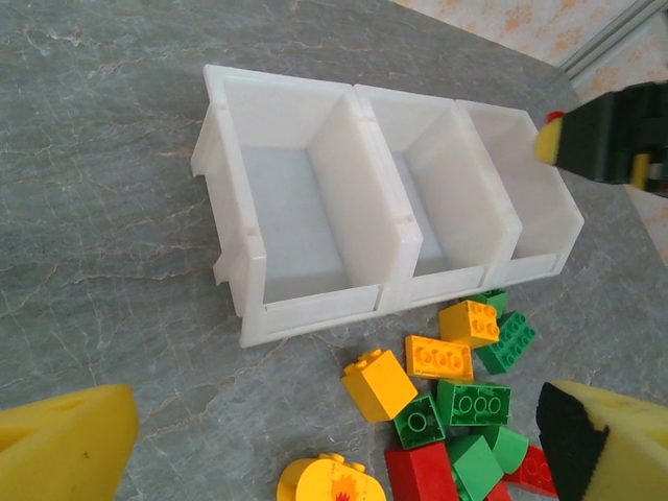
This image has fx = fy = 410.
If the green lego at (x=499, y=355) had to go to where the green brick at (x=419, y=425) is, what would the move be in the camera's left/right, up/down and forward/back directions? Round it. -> Left: 8 cm; down: 4 cm; back: 6 cm
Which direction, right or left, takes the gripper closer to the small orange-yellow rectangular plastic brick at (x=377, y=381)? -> Right
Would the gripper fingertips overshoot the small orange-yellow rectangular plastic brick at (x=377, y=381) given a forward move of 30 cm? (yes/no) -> Yes
